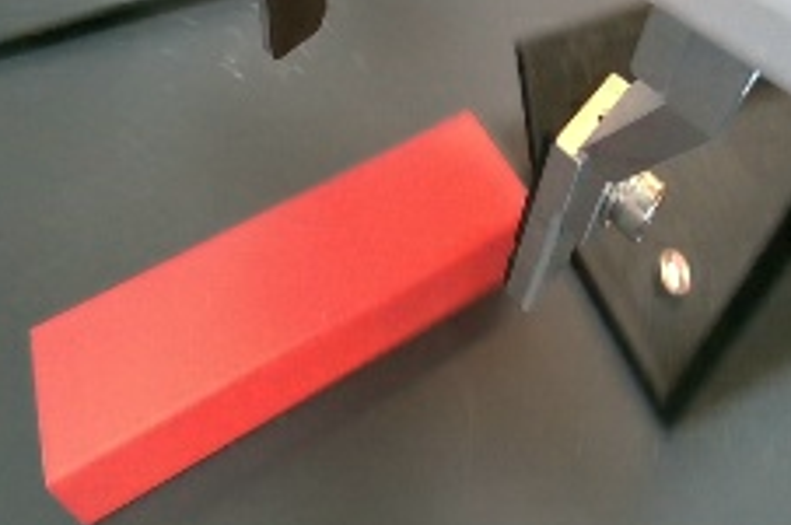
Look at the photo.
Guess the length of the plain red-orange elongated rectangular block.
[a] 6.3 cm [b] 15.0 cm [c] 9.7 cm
b

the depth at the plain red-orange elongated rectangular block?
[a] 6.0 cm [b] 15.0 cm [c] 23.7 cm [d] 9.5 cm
b

